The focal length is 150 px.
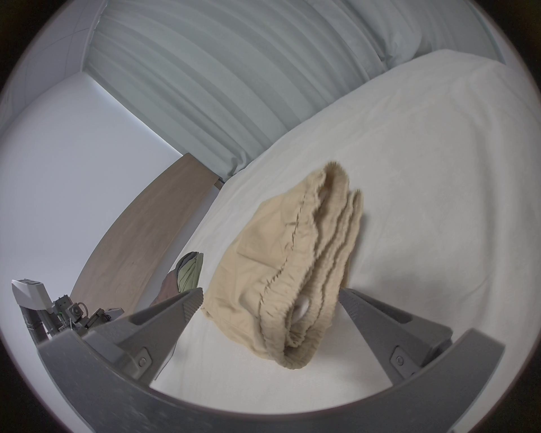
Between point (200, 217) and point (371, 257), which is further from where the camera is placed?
point (200, 217)

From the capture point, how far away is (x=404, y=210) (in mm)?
120

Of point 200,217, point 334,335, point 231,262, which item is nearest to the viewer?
point 334,335

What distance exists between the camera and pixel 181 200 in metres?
1.019

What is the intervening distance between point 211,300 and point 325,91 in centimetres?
104.6

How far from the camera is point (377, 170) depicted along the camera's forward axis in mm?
179

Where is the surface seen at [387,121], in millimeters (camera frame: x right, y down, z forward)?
(246, -201, 221)

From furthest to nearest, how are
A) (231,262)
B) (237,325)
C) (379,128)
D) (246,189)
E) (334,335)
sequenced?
(246,189) → (379,128) → (231,262) → (237,325) → (334,335)

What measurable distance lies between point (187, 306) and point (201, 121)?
1.284 m

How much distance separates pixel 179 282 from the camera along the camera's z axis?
1.325 ft

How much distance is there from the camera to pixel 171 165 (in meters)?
1.030

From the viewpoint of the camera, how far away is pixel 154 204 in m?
0.864

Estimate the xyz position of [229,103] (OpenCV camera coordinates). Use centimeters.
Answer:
(-27.3, -77.1, 81.8)

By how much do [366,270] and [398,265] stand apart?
0.100 feet

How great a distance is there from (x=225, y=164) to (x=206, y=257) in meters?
0.941

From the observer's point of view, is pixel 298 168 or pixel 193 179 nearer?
pixel 298 168

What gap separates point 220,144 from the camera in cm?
107.5

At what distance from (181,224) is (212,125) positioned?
788 millimetres

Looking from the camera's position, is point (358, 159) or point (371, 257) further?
point (358, 159)

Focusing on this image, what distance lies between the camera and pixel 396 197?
0.440 ft

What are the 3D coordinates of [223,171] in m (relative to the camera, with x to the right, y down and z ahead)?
(-0.413, -0.405, 1.229)

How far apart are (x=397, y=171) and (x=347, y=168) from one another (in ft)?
0.304

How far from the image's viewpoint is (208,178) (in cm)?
124.9
